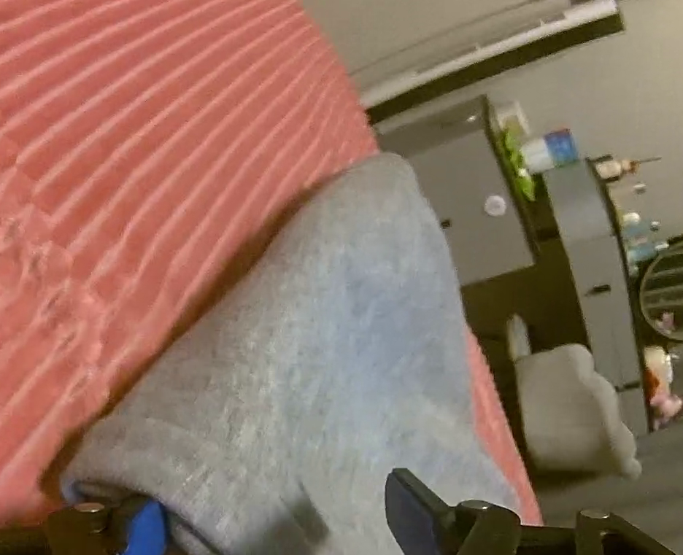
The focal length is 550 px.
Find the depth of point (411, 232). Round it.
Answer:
Estimated at 29 centimetres.
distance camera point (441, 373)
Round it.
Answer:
31 centimetres or so.
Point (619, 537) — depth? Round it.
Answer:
About 8 centimetres from the camera.
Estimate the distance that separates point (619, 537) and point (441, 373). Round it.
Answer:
~23 centimetres
